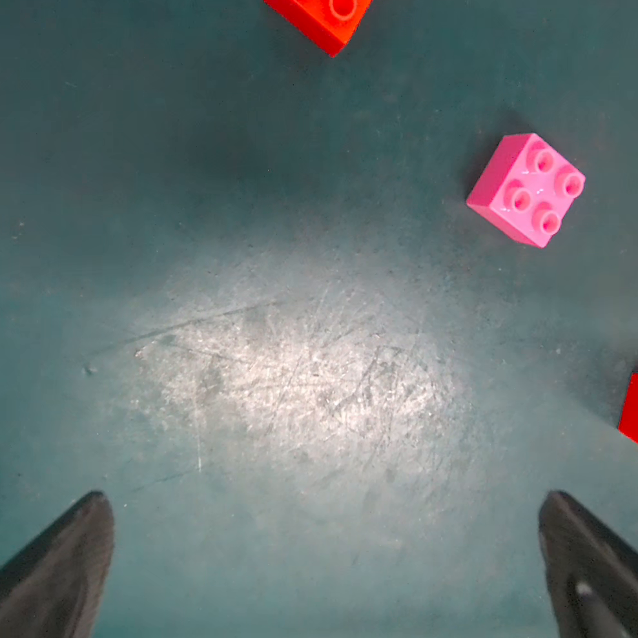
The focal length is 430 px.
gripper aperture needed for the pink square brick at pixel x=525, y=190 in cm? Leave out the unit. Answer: 3.5
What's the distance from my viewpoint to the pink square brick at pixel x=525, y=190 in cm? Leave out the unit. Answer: 16.5
